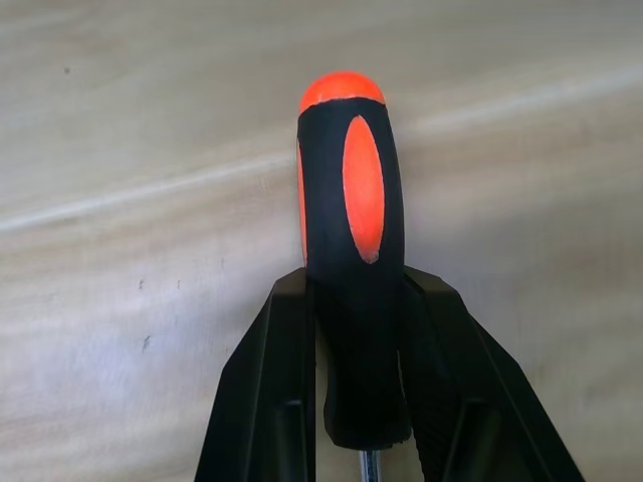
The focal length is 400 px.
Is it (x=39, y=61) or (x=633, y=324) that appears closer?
(x=633, y=324)

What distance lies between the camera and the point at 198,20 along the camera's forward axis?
132 mm

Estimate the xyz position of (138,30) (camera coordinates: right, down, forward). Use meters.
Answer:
(-0.062, -0.072, 0.133)

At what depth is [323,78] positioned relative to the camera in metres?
0.098

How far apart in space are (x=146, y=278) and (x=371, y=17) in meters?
0.107

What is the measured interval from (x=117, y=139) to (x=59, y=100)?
2.6cm

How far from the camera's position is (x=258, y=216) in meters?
0.114

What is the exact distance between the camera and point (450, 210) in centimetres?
11.2

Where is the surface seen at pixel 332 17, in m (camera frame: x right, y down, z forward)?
(0.004, -0.073, 0.127)

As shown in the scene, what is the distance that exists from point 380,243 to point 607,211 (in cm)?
7.2

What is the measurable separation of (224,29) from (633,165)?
13.2cm

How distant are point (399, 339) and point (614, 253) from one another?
2.73 inches

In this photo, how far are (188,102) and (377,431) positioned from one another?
108mm

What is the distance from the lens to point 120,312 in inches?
4.36

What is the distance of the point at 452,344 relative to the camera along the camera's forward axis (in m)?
0.066

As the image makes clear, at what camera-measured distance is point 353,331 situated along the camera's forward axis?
8.7 centimetres

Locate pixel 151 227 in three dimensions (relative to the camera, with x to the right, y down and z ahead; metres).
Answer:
(-0.050, -0.004, 0.116)

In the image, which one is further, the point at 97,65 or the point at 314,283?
the point at 97,65

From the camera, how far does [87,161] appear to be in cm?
12.1

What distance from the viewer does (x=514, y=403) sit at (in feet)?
0.199
